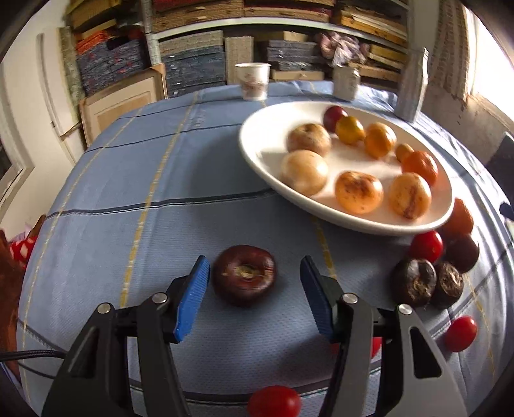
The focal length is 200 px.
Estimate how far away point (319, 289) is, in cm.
8.4
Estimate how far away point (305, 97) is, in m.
0.397
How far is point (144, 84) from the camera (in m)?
0.853
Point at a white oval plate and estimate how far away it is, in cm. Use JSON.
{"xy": [369, 225], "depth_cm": 10.7}
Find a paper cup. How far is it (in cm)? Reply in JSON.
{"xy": [254, 80], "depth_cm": 34.6}
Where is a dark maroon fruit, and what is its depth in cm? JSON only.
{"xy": [244, 279], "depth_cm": 10.8}
